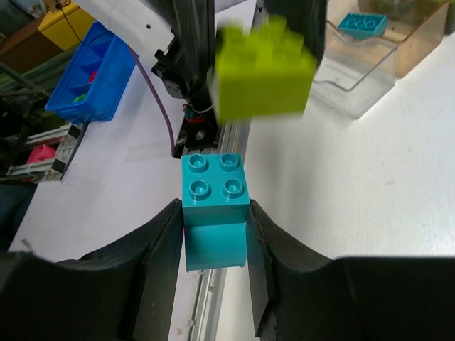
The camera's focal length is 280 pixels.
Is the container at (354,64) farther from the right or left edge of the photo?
left
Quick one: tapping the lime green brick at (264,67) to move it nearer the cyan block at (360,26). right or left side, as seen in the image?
left
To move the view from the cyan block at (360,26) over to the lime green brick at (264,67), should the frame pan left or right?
left
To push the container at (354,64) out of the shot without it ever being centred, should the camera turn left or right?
left
